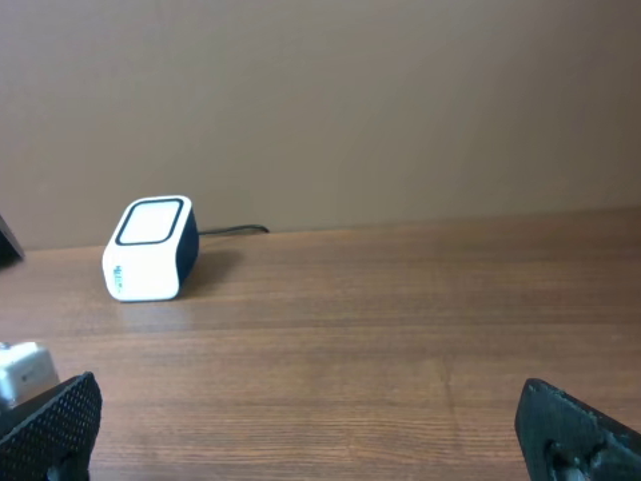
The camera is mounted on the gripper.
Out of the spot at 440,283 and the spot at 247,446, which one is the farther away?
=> The spot at 440,283
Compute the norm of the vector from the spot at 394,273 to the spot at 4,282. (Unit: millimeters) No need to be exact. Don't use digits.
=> Five hundred twenty-seven millimetres
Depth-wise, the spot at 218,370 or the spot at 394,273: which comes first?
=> The spot at 218,370
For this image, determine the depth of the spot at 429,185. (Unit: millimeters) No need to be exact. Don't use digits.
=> Six hundred ten millimetres
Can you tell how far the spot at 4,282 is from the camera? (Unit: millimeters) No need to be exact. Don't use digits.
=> Five hundred eighty-one millimetres
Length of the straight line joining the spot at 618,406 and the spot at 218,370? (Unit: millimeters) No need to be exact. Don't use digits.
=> Three hundred eleven millimetres
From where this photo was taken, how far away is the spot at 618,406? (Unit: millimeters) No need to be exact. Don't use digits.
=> Three hundred eleven millimetres
